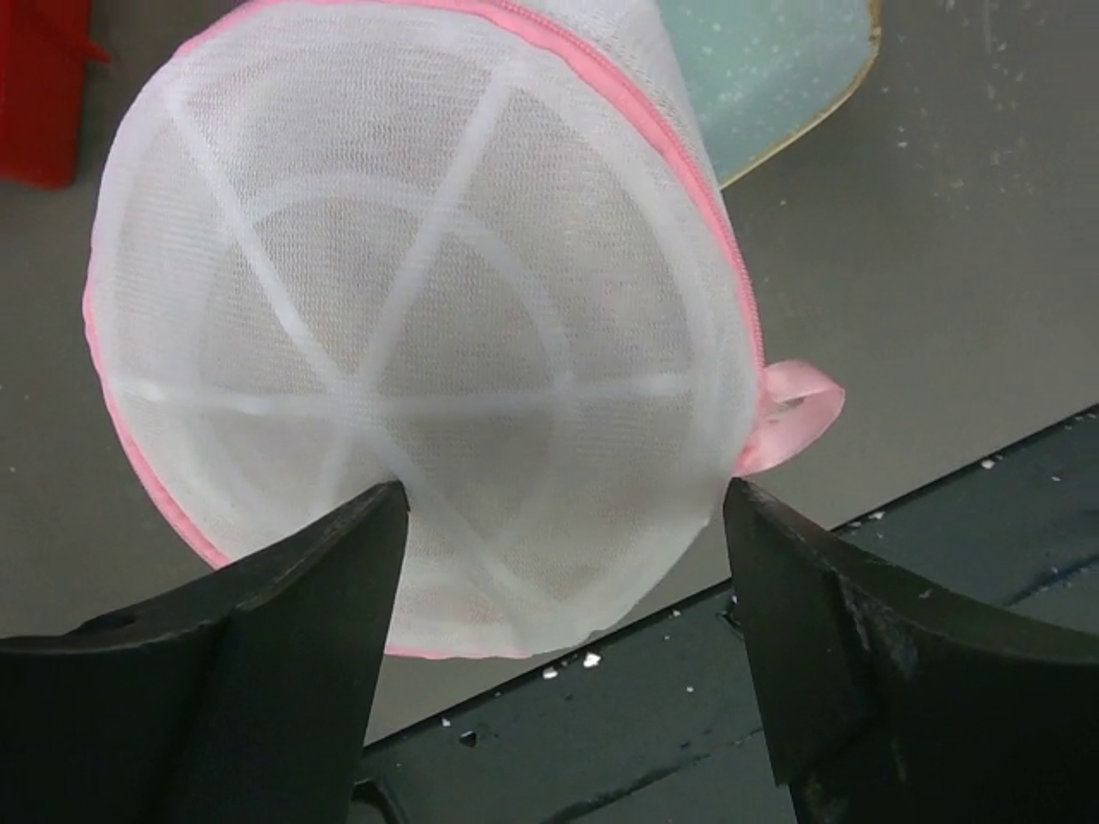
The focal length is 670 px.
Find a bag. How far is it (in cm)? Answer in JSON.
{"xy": [414, 241], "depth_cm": 12.8}
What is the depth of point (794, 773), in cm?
10.4
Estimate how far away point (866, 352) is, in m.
0.271
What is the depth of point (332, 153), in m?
0.125
